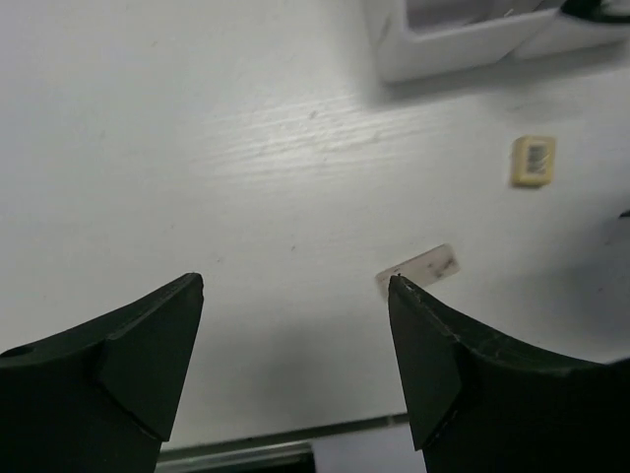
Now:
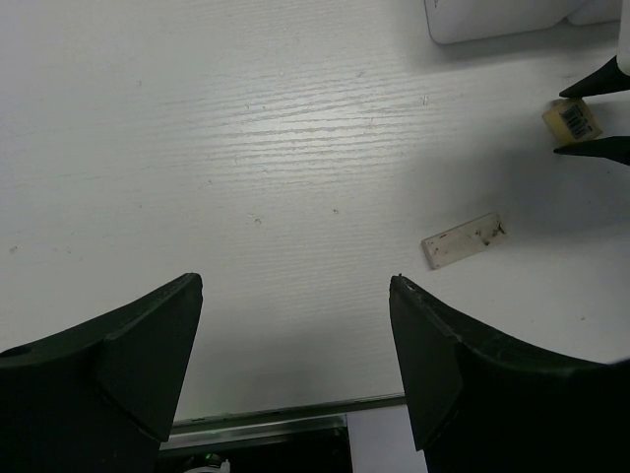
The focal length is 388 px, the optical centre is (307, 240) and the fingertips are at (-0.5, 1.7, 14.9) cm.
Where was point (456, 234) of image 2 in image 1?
[409, 267]
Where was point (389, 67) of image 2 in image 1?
[340, 107]
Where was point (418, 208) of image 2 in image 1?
[373, 243]
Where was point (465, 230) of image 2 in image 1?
[417, 263]
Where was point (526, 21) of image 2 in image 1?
[468, 60]
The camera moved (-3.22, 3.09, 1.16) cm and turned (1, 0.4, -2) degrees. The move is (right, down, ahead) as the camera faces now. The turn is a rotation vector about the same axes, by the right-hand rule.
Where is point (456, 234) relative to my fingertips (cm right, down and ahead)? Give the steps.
Match in image 1: (409, 267)
Lens distortion: small
Without the rotation = (409, 267) rotated by (-1, -0.4, 2) degrees = (405, 277)
Shift in x = 405 - 456 = -51 px
Pixels from centre = 405 - 307 = 98 px
Depth = (focal length * move right - pixels from centre * move ahead) / shift = (388 * (-3.22) - 98 * 1.16) / (-51) = (-1249.36 - 113.68) / (-51) = -1363.04 / (-51) = 26.7 cm
Right of the camera = (x - centre x) * depth / focal length = (456 - 307) * 26.7 / 388 = 10.3 cm
Down from the camera = (y - centre y) * depth / focal length = (234 - 240) * 26.7 / 388 = -0.4 cm
From the fingertips = (right, down, depth) - fingertips = (10.3, -0.4, 26.7) - (-0.5, 1.7, 14.9) = (10.8, -2.1, 11.8) cm
Between the fingers? no
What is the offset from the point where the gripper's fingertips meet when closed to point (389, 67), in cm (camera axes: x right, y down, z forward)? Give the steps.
Match in image 1: (340, 107)
Lens distortion: small
Without the rotation = (340, 107) rotated by (-1, -0.4, 2) degrees = (342, 116)
Shift in y = 116 - 67 = 49 px
Pixels from centre = 116 - 240 = -124 px
Depth = (focal length * move down - pixels from centre * move ahead) / shift = (388 * 3.09 - (-124) * 1.16) / 49 = (1198.92 - (-143.84)) / 49 = 1342.76 / 49 = 27.4 cm
Right of the camera = (x - centre x) * depth / focal length = (389 - 307) * 27.4 / 388 = 5.8 cm
Down from the camera = (y - centre y) * depth / focal length = (67 - 240) * 27.4 / 388 = -12.2 cm
From the fingertips = (right, down, depth) - fingertips = (5.8, -12.2, 27.4) - (-0.5, 1.7, 14.9) = (6.3, -13.9, 12.5) cm
Between the fingers? no
